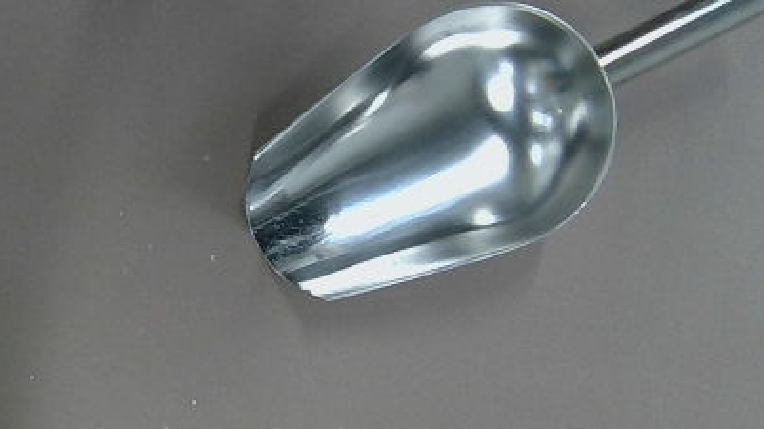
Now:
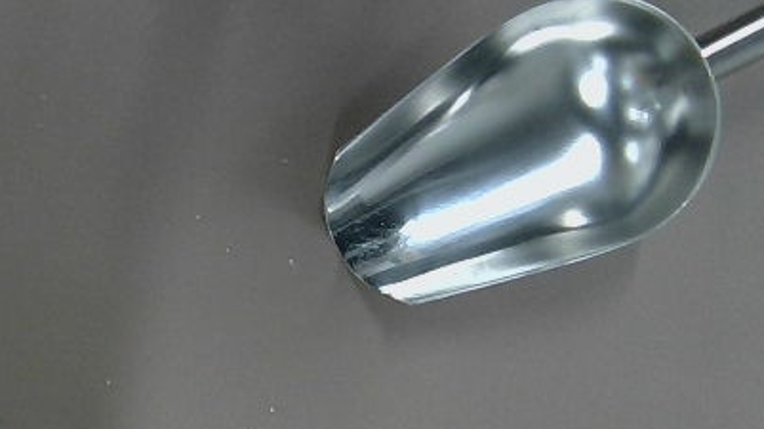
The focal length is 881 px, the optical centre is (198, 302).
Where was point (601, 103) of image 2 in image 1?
[507, 107]
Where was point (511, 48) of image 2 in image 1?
[424, 52]
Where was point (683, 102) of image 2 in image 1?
[582, 107]
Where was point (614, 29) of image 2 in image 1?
[519, 37]
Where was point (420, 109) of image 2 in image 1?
[339, 109]
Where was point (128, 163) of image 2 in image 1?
[51, 159]
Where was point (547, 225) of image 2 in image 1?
[458, 224]
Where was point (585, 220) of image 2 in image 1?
[494, 219]
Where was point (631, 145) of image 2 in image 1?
[535, 148]
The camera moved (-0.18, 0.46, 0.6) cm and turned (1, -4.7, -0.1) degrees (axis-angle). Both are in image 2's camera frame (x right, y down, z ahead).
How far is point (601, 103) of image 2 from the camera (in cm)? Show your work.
Match in image 1: (507, 107)
Lens distortion: small
Without the rotation = (507, 107) rotated by (-1, 4.7, 0.1) degrees = (590, 118)
Shift in y = 118 - 103 = 15 px
Pixels from centre = 118 - 302 = -184 px
Depth = (focal length * move down - pixels from centre * move ahead) / shift = (881 * 0.46 - (-184) * 0.6) / 15 = (405.26 - (-110.4)) / 15 = 515.66 / 15 = 34.4 cm
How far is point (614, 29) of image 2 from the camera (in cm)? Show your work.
Match in image 1: (519, 37)
Lens distortion: small
Without the rotation = (519, 37) rotated by (-1, 4.7, 0.1) degrees = (602, 46)
Shift in y = 46 - 29 = 17 px
Pixels from centre = 46 - 302 = -256 px
Depth = (focal length * move down - pixels from centre * move ahead) / shift = (881 * 0.46 - (-256) * 0.6) / 17 = (405.26 - (-153.6)) / 17 = 558.86 / 17 = 32.9 cm
